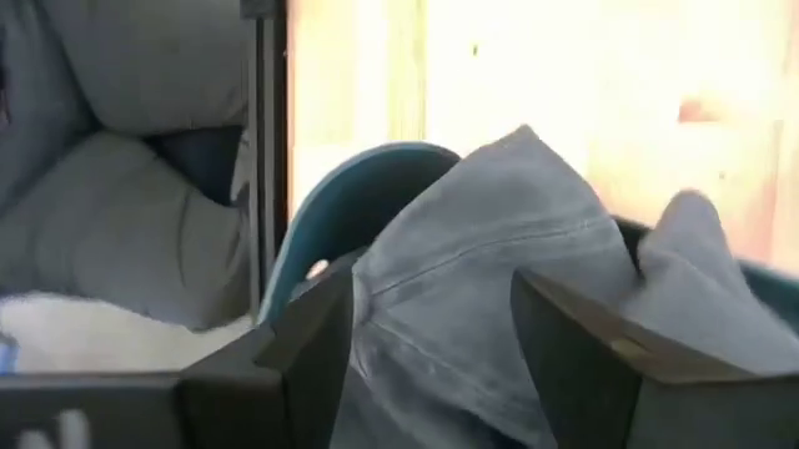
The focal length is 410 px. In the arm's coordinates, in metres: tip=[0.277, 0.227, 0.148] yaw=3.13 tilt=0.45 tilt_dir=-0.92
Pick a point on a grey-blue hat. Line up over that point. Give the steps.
Grey-blue hat: pixel (499, 262)
Where the gripper would land: (441, 287)
Gap right in the image ≈ 0.016 m
Gap up in the image ≈ 0.007 m
Image right, in the arm's axes = (cos(yaw), sin(yaw)) = (cos(3.13), sin(3.13)) = (-1.000, 0.012)
Image up, in the arm's axes = (-sin(yaw), cos(yaw)) = (-0.012, -1.000)
Move = gap right × image right + gap up × image up = 0.016 × (-1.000, 0.012) + 0.007 × (-0.012, -1.000) = (-0.016, -0.007) m
Target = tip + move = (0.277, 0.227) + (-0.016, -0.007) = (0.261, 0.220) m
Length of the move = √((-0.016)² + (-0.007)²) = 0.017 m
Lined up to begin with (within 0.02 m)? 0.017 < 0.02, so yes
